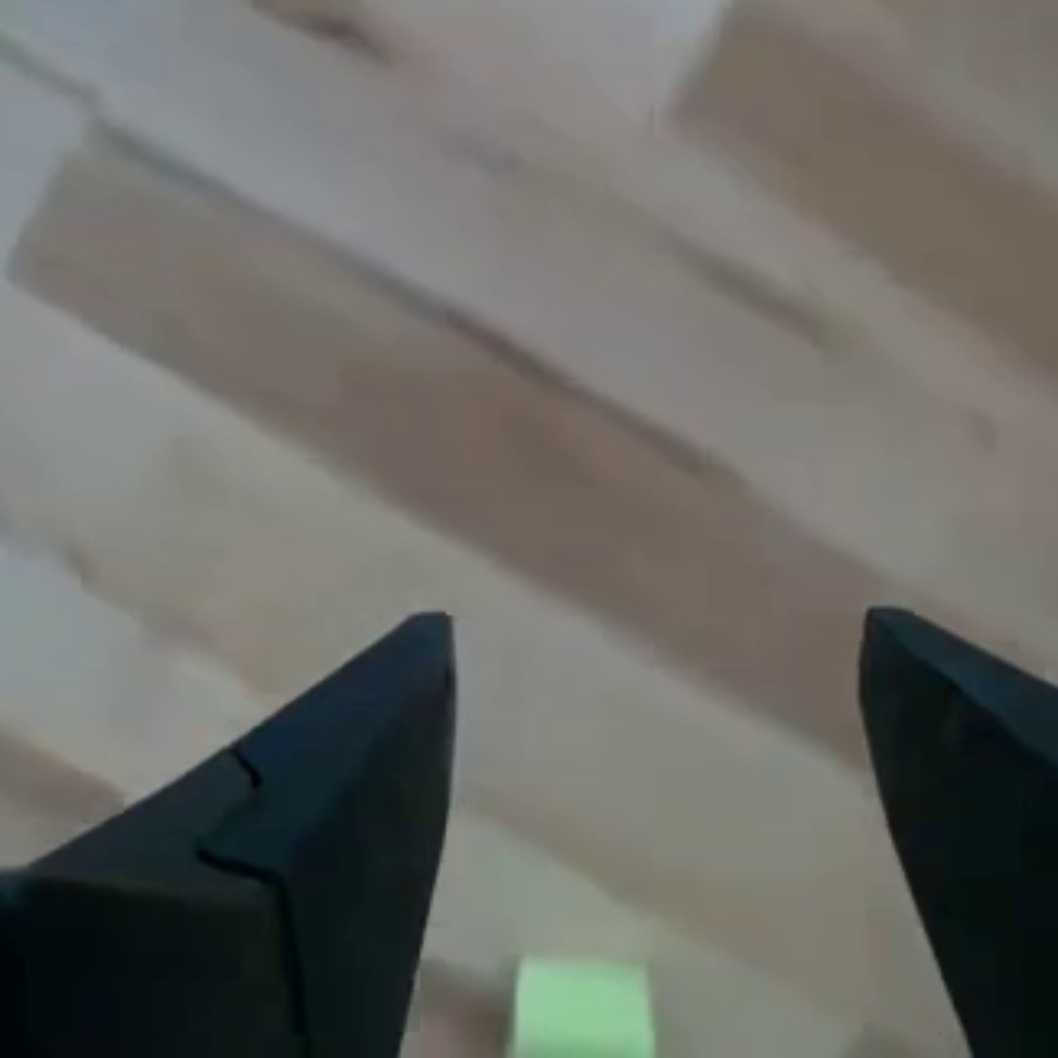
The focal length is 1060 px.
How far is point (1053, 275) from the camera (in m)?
0.226
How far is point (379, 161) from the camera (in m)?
0.220
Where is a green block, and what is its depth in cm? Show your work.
Location: (584, 997)
Edge pixels: (515, 1009), (649, 1009)
Size in the image = 649 - 515 = 134 px
True size ≈ 3.0 cm
Distance = focal length × true size / size in the image = 1060 × 3.0 / 134 = 23.7 cm
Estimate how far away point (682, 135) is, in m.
0.221
